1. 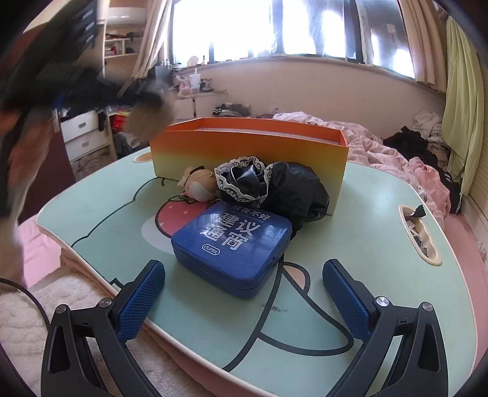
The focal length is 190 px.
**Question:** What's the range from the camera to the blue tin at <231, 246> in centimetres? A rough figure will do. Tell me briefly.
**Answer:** It's roughly 9 centimeters from the lens.

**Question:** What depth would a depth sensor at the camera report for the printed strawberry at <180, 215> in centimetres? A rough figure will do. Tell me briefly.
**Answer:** Around 15 centimeters.

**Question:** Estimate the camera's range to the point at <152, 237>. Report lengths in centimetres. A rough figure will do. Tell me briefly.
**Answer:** I'd estimate 13 centimeters.

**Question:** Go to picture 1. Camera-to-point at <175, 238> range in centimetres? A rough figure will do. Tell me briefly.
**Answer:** 10 centimeters.

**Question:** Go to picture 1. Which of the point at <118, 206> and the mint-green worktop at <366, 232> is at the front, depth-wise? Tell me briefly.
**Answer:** The mint-green worktop at <366, 232>, it seems.

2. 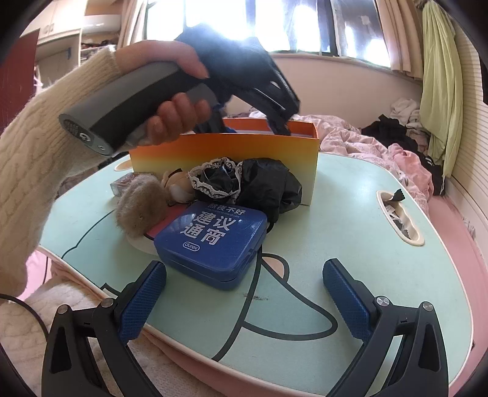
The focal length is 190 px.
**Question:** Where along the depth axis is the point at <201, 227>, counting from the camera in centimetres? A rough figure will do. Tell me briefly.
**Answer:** 10 centimeters from the camera.

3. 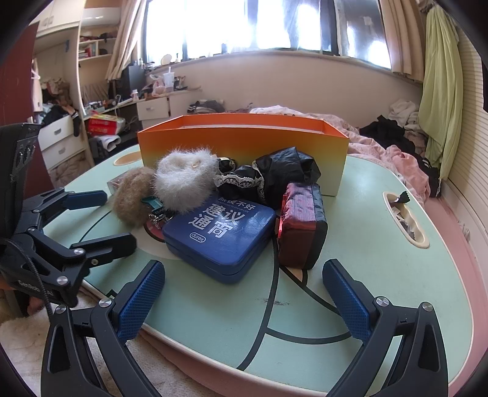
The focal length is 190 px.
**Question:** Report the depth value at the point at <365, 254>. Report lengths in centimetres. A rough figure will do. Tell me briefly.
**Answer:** Around 11 centimeters.

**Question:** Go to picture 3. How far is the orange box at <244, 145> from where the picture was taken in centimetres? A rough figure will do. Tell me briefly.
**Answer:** Maybe 16 centimeters.

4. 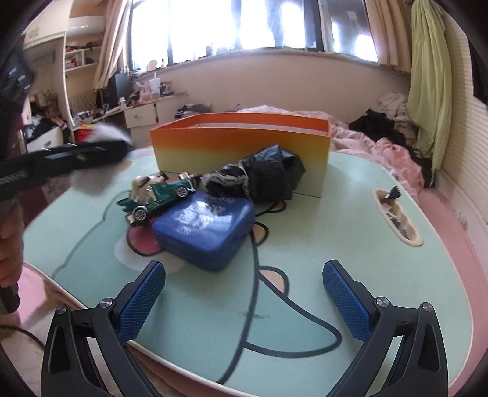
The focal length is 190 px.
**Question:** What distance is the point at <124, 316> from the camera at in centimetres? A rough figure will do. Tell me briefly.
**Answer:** 6 centimeters, roughly.

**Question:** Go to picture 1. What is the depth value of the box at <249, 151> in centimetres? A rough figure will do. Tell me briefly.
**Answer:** Roughly 15 centimeters.

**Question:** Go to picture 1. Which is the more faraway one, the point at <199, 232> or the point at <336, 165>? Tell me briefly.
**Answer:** It's the point at <336, 165>.

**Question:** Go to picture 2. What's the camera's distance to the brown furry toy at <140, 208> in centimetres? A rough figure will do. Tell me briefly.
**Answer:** Looks like 12 centimeters.

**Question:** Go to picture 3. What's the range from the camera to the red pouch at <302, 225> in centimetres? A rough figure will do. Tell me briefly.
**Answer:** Roughly 9 centimeters from the viewpoint.

